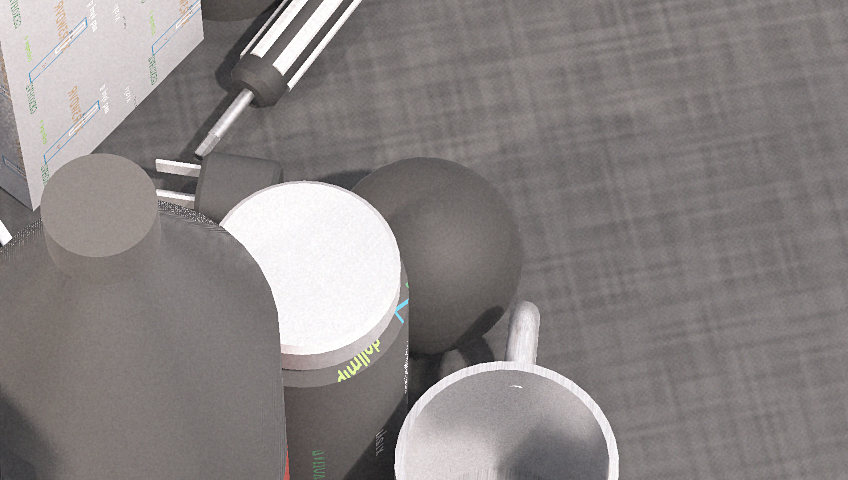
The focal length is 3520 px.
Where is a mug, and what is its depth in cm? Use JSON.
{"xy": [507, 421], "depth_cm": 116.5}
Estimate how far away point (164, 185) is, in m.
1.25
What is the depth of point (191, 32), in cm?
126.7
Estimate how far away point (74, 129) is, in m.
1.23
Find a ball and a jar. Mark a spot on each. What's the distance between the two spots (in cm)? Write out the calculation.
Ball: at (448, 248), depth ≈ 117.1 cm
Jar: at (333, 325), depth ≈ 107.0 cm
Offset across the image ≈ 4.3 cm
Depth offset = 117.1 - 107.0 = 10.1 cm
Distance = √(offset across the image² + depth offset²) = √(4.3² + 10.1²) = 11.0 cm
